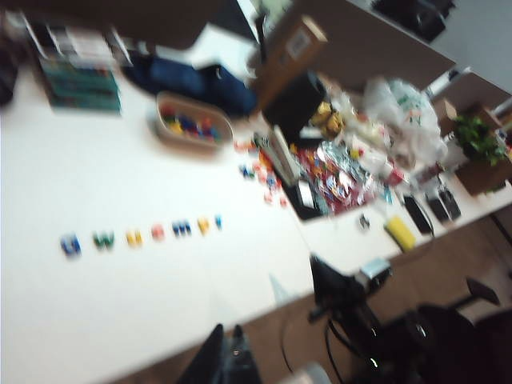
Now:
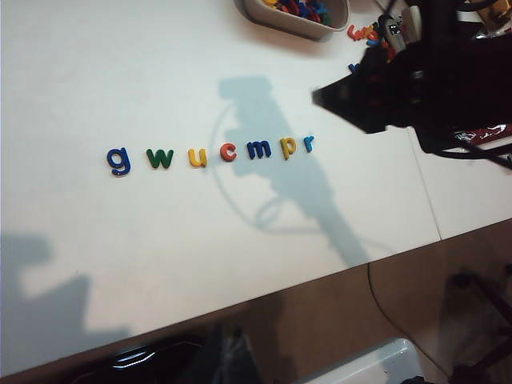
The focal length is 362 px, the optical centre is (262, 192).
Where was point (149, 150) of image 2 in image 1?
[94, 234]
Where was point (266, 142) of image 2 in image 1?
[186, 220]
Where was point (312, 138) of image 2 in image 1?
[220, 216]
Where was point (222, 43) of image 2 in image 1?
[144, 155]
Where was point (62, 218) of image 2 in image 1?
[26, 292]
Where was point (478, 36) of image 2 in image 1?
[322, 144]
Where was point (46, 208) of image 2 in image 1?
[12, 284]
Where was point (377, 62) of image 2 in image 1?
moved
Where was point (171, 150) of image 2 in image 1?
[112, 232]
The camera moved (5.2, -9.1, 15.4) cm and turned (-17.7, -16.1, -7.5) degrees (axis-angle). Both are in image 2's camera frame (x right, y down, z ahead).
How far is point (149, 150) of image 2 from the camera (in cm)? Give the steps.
Same point in image 1: (94, 234)
Lens distortion: small
With the camera's turn undone = (94, 234) rotated by (17.7, 16.1, 7.5) degrees = (208, 107)
Parallax in x = 208 − 149 = 59 px
Pixels from centre = 208 − 262 = -54 px
Depth = (focal length × move right − pixels from centre × move ahead) / parallax = (362 × 5.2 − (-54) × 15.4) / 59 = (1882.4 − (-831.6)) / 59 = 2714 / 59 = 46.0 cm
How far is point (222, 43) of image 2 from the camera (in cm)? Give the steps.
Same point in image 1: (144, 155)
Lens distortion: small
With the camera's turn undone = (144, 155) rotated by (17.7, 16.1, 7.5) degrees = (258, 29)
Parallax in x = 258 − 222 = 36 px
Pixels from centre = 258 − 262 = -4 px
Depth = (focal length × move right − pixels from centre × move ahead) / parallax = (362 × 5.2 − (-4) × 15.4) / 36 = (1882.4 − (-61.6)) / 36 = 1944 / 36 = 54.0 cm
